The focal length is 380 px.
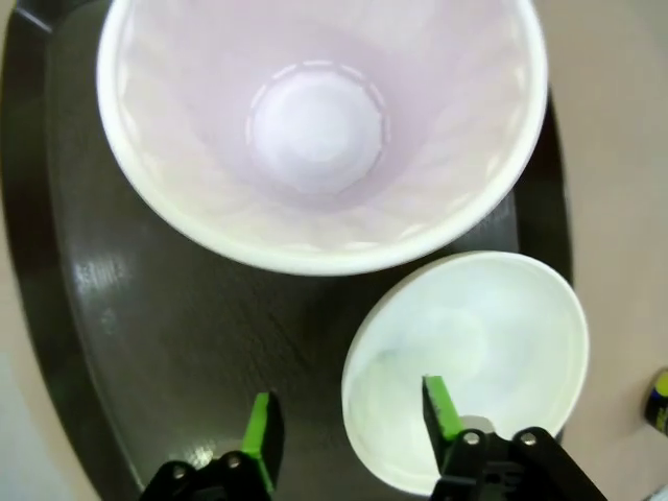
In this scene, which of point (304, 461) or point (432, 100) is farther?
point (304, 461)

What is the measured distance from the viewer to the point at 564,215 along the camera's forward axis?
0.528 feet

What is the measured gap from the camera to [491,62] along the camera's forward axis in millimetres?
81

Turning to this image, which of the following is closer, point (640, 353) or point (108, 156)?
point (108, 156)

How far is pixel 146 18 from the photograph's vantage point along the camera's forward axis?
6.8cm

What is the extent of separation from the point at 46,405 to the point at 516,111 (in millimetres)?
287

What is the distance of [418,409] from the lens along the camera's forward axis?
17.6 cm

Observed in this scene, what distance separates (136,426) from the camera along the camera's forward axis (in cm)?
18.8

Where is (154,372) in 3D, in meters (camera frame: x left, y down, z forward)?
(0.097, 0.063, 0.184)

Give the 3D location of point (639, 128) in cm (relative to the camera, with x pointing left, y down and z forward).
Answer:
(-20.6, -8.6, 18.4)

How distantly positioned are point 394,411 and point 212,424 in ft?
0.332

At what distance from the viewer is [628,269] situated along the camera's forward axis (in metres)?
0.196

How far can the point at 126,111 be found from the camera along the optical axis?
2.59 inches

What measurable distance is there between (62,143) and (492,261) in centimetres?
22.3

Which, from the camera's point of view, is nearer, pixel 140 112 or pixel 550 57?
pixel 140 112

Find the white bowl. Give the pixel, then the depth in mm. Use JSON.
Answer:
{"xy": [471, 364], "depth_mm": 180}

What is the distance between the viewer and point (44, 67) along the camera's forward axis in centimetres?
15.6

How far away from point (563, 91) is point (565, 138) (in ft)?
0.096
